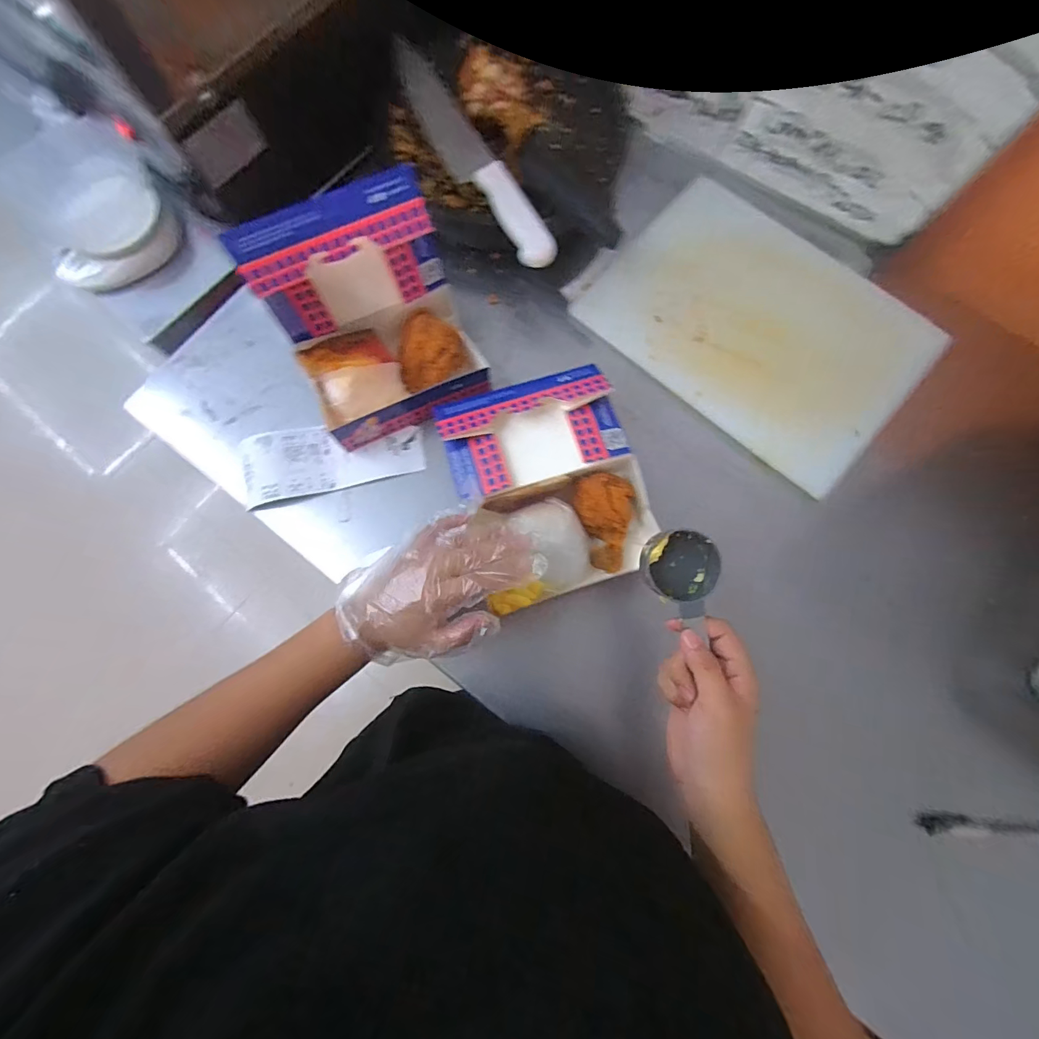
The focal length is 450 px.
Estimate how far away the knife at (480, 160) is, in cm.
48.2
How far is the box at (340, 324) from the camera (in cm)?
44.2
